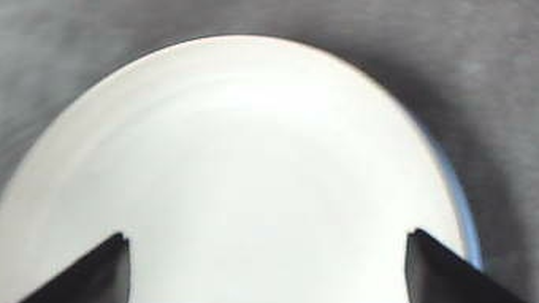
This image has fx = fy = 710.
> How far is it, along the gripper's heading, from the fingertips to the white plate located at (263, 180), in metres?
0.158 m.
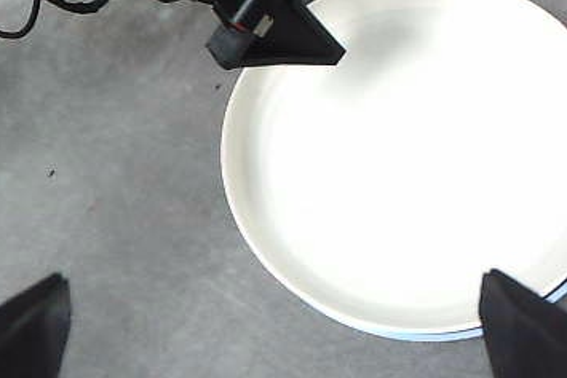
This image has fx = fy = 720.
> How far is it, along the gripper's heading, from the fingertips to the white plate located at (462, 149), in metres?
0.257 m.
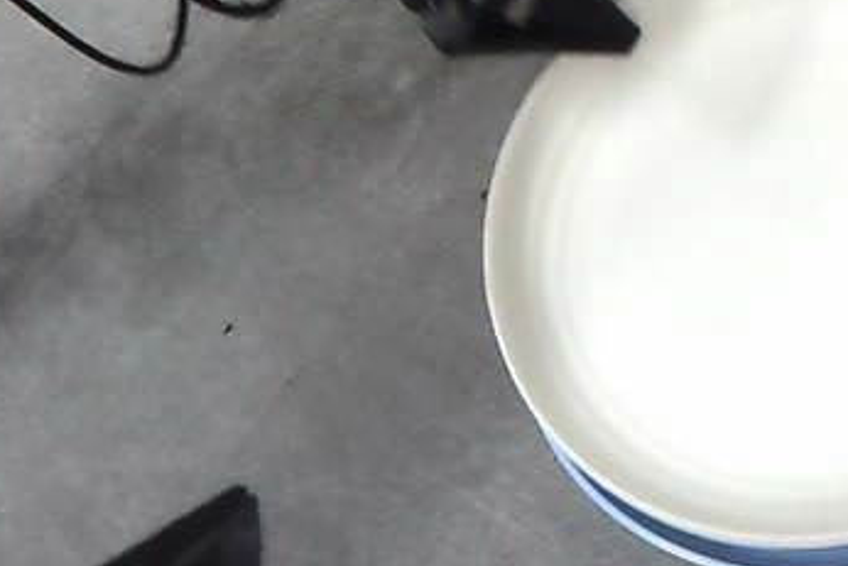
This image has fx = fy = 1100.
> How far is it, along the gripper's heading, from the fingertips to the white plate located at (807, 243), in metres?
0.248 m.
